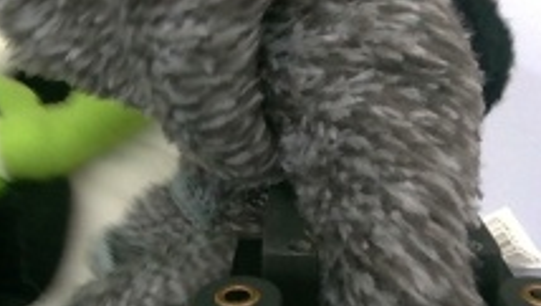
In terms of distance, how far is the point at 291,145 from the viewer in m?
0.086

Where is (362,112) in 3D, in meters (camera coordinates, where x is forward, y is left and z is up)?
(0.077, -0.013, 0.006)

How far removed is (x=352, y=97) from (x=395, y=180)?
1.4cm

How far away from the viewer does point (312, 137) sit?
0.082 meters

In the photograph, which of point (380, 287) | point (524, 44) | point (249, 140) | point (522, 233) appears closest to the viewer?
point (380, 287)

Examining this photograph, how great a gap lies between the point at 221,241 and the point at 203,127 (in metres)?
0.024

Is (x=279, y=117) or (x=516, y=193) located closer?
(x=279, y=117)

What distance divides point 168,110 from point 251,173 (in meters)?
0.018

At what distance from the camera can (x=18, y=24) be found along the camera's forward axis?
87 mm

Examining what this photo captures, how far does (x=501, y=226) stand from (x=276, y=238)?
0.506 ft

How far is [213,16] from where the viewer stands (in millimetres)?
76

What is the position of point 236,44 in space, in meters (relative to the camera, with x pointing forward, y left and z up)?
(0.080, 0.005, 0.015)

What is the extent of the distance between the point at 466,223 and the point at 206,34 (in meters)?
0.045

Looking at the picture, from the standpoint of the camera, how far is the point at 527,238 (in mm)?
204

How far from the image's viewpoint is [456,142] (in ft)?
0.249

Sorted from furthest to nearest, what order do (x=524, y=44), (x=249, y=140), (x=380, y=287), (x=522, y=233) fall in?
1. (x=524, y=44)
2. (x=522, y=233)
3. (x=249, y=140)
4. (x=380, y=287)

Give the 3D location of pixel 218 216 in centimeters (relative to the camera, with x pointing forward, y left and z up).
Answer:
(10.4, 1.0, -1.2)

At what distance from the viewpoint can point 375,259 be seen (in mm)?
71

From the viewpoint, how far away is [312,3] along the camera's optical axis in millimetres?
82

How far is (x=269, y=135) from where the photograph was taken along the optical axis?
0.092 m

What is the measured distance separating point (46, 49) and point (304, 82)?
0.132ft

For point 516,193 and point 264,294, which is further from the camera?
point 516,193
